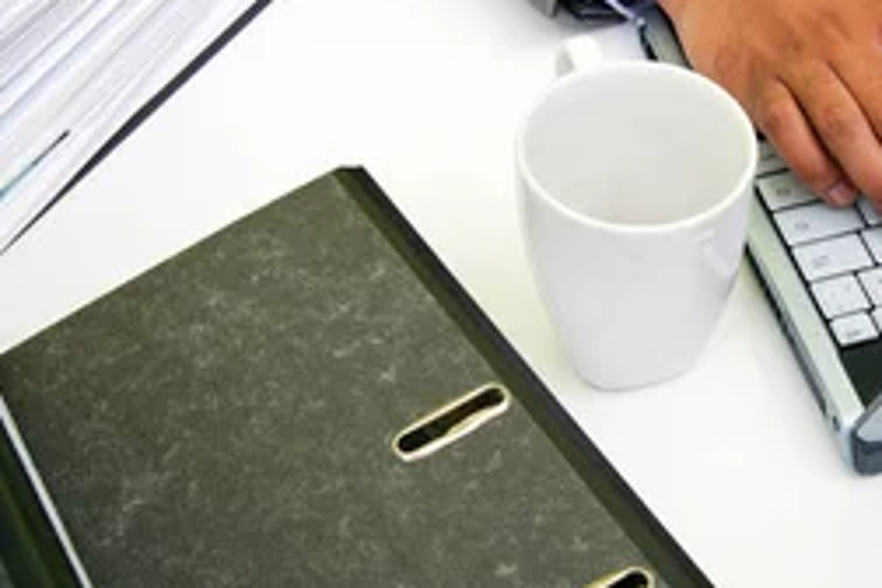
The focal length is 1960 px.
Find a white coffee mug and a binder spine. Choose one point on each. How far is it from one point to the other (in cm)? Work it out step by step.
White coffee mug: at (635, 211), depth: about 71.1 cm
Binder spine: at (680, 575), depth: about 61.3 cm
Offset across the image: about 12.1 cm
Depth offset = 71.1 - 61.3 = 9.8 cm
Straight-line distance = sqrt(offset across the image^2 + depth offset^2) = sqrt(12.1^2 + 9.8^2) = 15.6 cm
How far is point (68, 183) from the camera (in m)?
0.753
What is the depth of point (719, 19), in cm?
80.4
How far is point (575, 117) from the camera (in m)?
0.682
